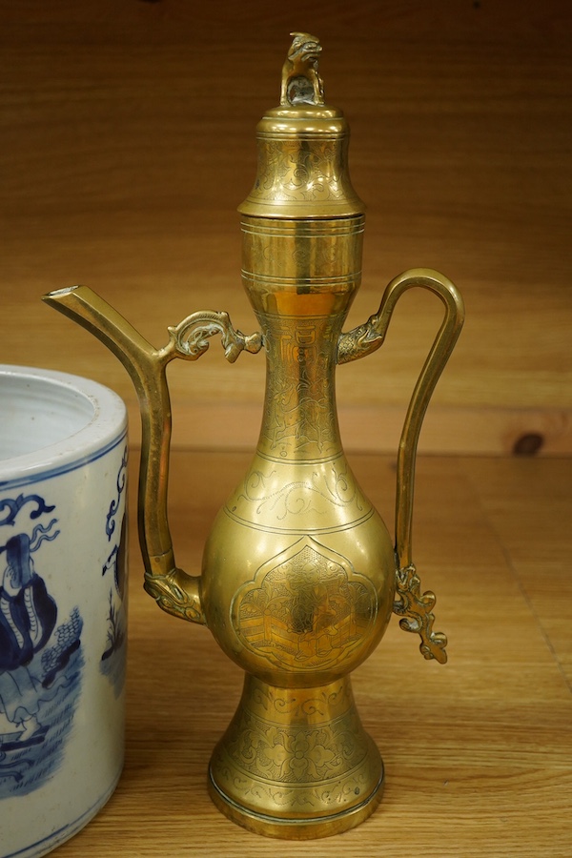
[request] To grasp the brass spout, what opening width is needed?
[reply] Around 70 millimetres
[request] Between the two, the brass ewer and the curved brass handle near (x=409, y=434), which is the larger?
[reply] The brass ewer
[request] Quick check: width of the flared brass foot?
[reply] Around 88 millimetres
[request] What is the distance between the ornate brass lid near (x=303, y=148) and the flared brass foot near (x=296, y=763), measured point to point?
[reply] Around 312 millimetres
